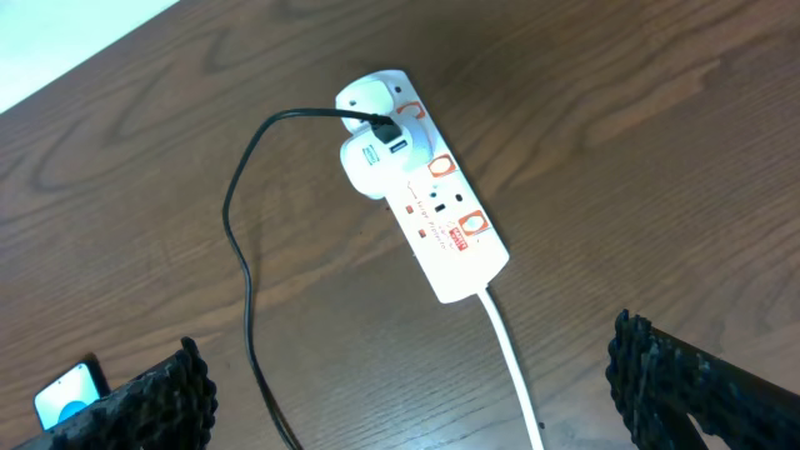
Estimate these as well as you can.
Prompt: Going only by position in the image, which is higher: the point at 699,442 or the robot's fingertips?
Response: the robot's fingertips

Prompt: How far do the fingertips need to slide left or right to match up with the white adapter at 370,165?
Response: left: 21 mm

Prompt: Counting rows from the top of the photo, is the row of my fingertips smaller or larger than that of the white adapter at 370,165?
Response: larger

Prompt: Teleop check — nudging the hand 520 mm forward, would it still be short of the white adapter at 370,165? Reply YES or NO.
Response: NO

